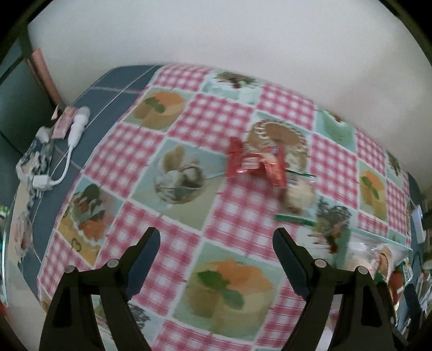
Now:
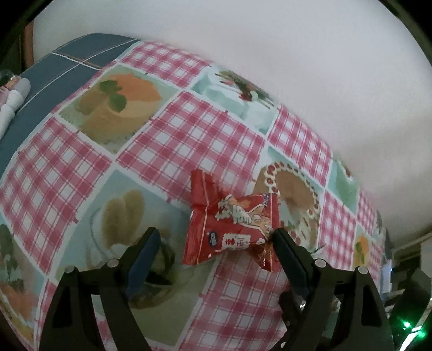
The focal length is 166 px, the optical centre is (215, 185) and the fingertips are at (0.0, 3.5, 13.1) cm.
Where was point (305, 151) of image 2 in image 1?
[287, 109]
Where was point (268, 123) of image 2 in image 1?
[254, 98]
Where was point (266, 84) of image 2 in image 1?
[253, 71]
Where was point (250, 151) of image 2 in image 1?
[244, 116]
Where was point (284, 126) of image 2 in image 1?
[267, 97]
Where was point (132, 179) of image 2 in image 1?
[177, 141]
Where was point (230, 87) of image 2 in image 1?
[225, 83]
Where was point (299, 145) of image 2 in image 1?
[282, 105]
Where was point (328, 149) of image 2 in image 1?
[311, 103]
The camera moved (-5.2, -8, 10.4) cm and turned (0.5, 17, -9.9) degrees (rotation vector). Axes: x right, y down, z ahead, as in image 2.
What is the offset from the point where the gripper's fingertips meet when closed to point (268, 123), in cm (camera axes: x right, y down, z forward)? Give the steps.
Match in image 1: (254, 98)
Lens distortion: too large to triangulate
Depth ≈ 20.1 cm
Right of the camera ≈ 7.0 cm
Down from the camera ≈ -8.3 cm
From the fingertips = (right, down, depth) − fingertips = (7.0, -8.3, 20.1) − (0.0, 3.5, 13.1) = (7.0, -11.8, 7.0) cm
Between the fingers? no
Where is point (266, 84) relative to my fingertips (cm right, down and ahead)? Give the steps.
Match in image 1: (253, 71)
Lens distortion: too large to triangulate
Depth ≈ 23.1 cm
Right of the camera ≈ 8.6 cm
Down from the camera ≈ -17.0 cm
From the fingertips = (right, down, depth) − fingertips = (8.6, -17.0, 23.1) − (0.0, 3.5, 13.1) = (8.6, -20.5, 10.0) cm
Between the fingers? no
